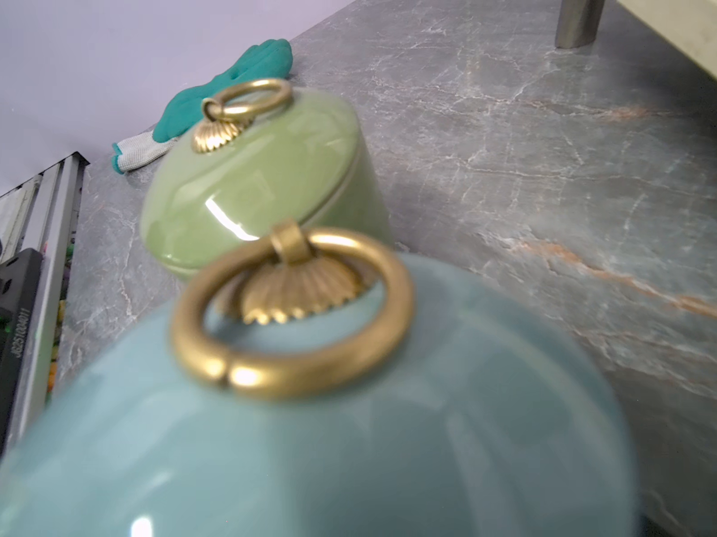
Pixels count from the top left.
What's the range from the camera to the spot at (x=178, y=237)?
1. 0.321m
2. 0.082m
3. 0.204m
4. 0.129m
2
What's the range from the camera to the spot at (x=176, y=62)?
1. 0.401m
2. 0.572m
1
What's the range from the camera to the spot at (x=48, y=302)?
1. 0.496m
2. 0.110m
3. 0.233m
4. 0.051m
3
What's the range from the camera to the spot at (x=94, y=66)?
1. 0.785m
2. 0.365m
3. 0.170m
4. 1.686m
2
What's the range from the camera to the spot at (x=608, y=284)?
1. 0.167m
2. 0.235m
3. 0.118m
3
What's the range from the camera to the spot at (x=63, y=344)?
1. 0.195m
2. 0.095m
1
